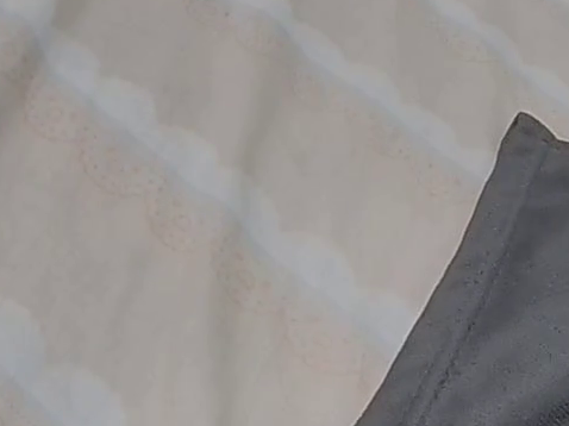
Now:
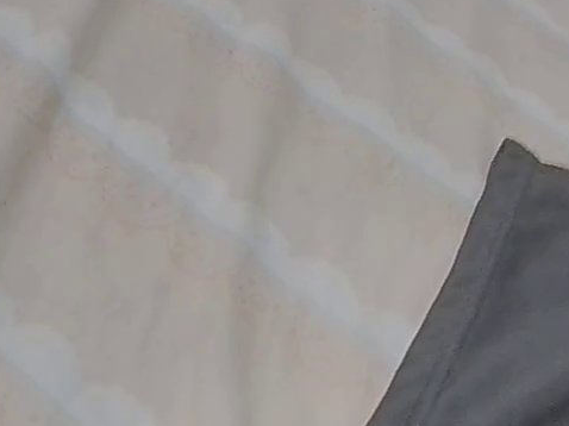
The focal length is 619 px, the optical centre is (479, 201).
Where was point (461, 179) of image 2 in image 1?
[469, 154]
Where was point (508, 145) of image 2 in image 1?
[522, 120]
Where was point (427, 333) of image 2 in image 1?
[430, 318]
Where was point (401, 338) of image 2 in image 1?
[402, 323]
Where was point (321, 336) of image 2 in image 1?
[314, 318]
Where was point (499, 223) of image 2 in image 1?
[510, 202]
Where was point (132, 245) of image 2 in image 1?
[109, 213]
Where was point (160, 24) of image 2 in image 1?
out of view
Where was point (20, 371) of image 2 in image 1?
out of view
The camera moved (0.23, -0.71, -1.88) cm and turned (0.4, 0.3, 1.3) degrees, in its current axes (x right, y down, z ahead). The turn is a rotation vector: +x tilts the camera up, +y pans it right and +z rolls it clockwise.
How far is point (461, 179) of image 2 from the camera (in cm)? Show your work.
Same point in image 1: (469, 154)
Lens distortion: small
Without the rotation = (469, 154) rotated by (-0.4, -0.3, -1.3) degrees = (465, 159)
Shift in y = 159 - 179 = -20 px
Pixels from centre = 159 - 201 = -42 px
Depth = (focal length · move down - pixels from centre · move ahead) / shift = (619 · (-0.71) - (-42) · (-1.88)) / (-20) = (-439.49 - 78.96) / (-20) = -518.45 / (-20) = 25.9 cm
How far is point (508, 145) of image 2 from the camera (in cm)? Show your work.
Same point in image 1: (522, 120)
Lens distortion: small
Without the rotation = (522, 120) rotated by (-0.4, -0.3, -1.3) degrees = (517, 124)
Shift in y = 124 - 145 = -21 px
Pixels from centre = 124 - 201 = -77 px
Depth = (focal length · move down - pixels from centre · move ahead) / shift = (619 · (-0.71) - (-77) · (-1.88)) / (-21) = (-439.49 - 144.76) / (-21) = -584.25 / (-21) = 27.8 cm
